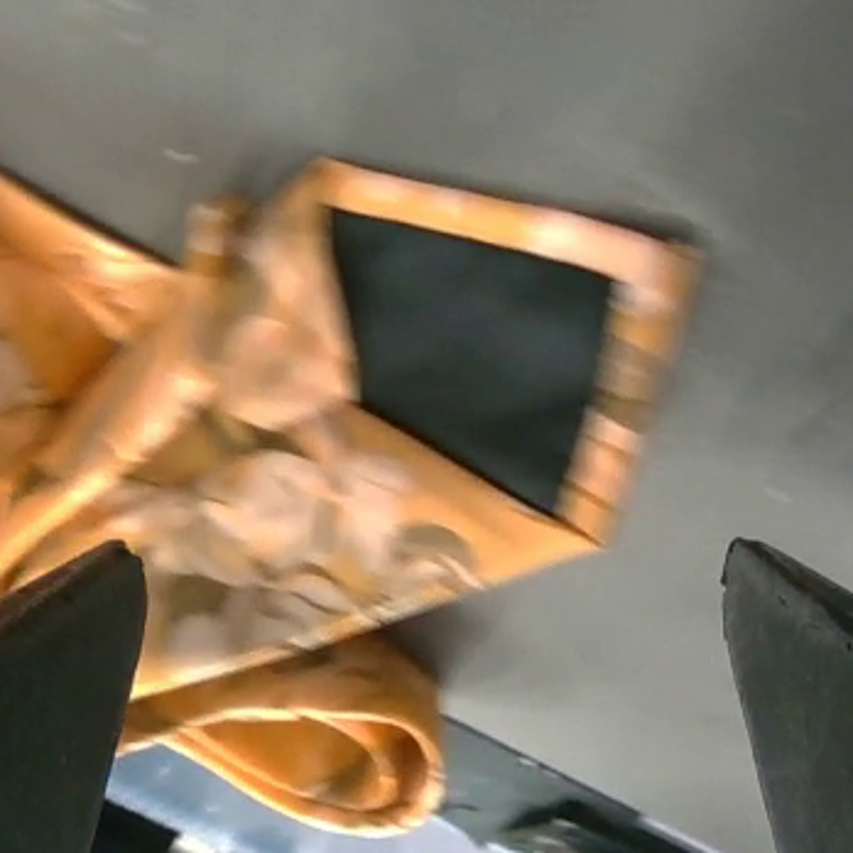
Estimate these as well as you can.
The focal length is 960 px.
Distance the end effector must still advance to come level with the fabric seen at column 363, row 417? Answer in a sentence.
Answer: Along where the gripper points, the separation between its tips and the fabric seen at column 363, row 417 is 3.1 centimeters.
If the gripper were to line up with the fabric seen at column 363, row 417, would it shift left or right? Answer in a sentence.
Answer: To center on the fabric seen at column 363, row 417, the arm must translate left.
